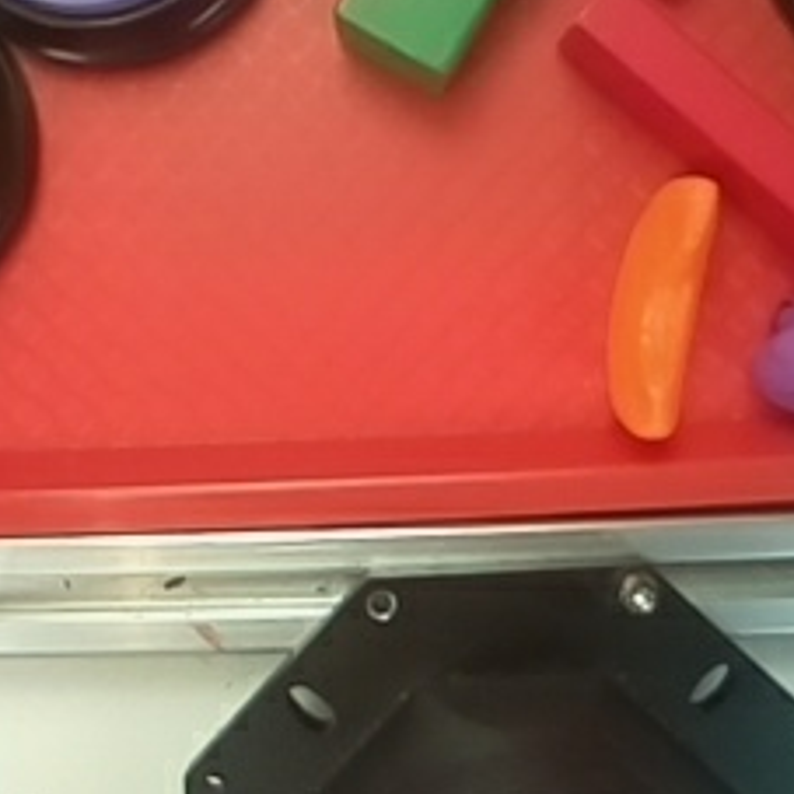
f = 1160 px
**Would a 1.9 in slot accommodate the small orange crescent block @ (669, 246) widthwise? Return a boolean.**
true

